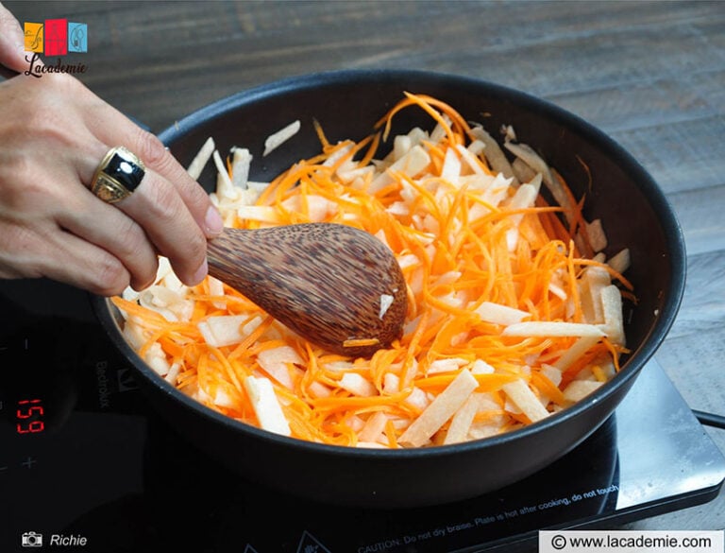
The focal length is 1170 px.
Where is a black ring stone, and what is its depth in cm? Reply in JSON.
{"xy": [125, 169], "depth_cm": 46.6}
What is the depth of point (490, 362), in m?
0.552
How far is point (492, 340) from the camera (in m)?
0.562
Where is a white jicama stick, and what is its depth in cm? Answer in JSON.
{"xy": [552, 329], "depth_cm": 55.2}
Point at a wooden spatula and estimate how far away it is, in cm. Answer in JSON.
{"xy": [318, 282], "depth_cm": 55.7}
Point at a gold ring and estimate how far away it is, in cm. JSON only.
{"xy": [117, 175], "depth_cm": 46.5}
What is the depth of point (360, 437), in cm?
53.4
